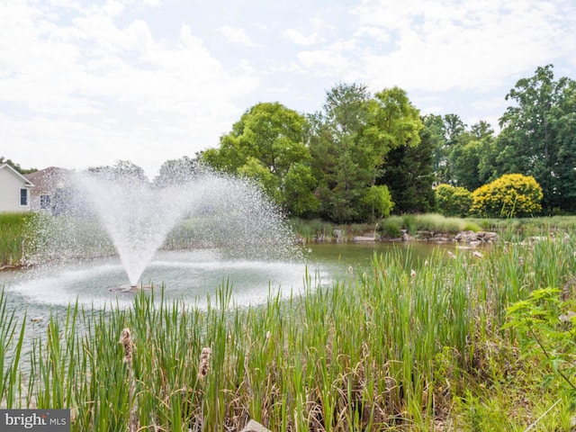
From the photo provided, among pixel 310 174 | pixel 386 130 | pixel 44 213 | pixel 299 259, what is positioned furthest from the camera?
pixel 386 130

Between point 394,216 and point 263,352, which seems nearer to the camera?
point 263,352

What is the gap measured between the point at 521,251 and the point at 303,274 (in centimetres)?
526

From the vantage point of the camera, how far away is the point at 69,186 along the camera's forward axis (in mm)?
19312

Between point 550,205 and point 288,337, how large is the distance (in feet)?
117

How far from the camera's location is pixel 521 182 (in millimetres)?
25000

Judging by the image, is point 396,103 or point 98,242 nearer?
point 98,242

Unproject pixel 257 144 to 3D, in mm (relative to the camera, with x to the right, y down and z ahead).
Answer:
(-1742, -4134, 22781)

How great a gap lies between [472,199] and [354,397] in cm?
3092

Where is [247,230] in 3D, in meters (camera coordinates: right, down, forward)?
(-1.98, 0.73, 19.52)

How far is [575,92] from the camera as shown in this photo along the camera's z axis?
32.2 metres

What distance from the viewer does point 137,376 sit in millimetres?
2248

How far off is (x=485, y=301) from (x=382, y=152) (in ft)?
71.0

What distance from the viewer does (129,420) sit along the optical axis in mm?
2006

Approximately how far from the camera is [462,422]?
2328 mm

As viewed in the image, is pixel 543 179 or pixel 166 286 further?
pixel 543 179

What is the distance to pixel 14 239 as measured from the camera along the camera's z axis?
11.4 meters

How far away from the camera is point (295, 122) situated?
922 inches

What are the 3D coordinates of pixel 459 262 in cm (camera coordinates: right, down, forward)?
(165, 45, 380)

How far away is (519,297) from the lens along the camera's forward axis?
369 centimetres

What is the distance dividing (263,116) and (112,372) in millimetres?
21642

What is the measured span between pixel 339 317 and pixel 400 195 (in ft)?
86.5

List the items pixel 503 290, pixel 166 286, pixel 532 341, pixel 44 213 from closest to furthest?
pixel 532 341
pixel 503 290
pixel 166 286
pixel 44 213
